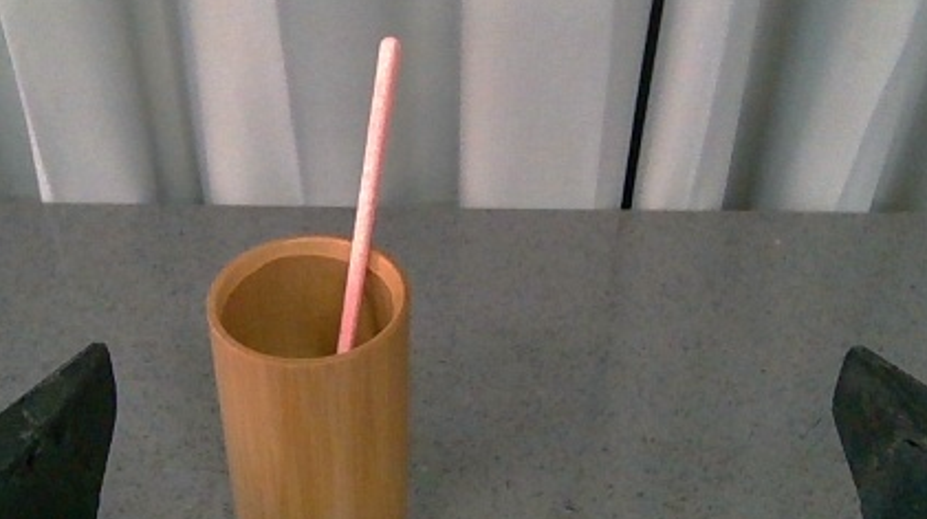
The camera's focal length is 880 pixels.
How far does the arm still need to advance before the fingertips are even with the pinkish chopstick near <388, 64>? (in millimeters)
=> 260 mm
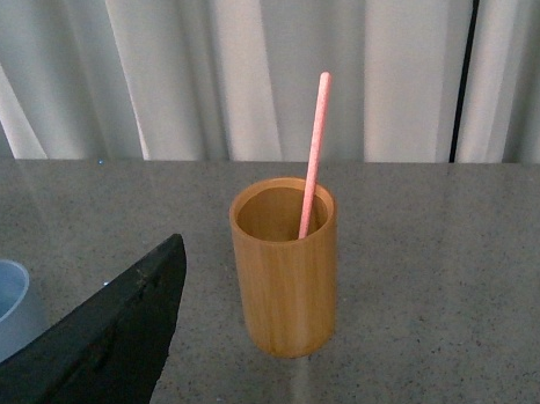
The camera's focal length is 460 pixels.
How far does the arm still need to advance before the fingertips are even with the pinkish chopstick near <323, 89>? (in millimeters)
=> 260 mm
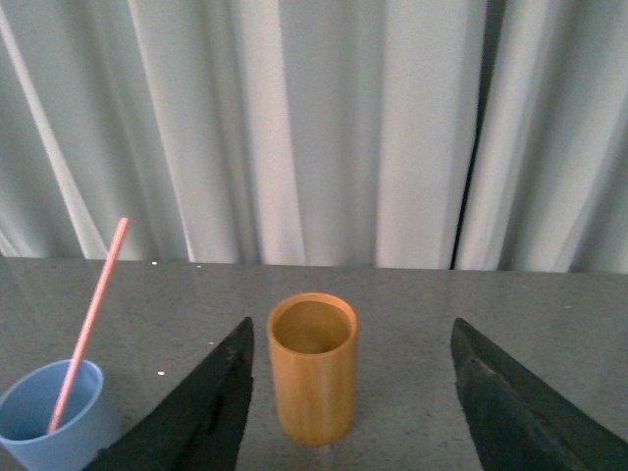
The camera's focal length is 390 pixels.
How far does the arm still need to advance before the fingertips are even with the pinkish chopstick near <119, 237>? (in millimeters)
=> 218 mm
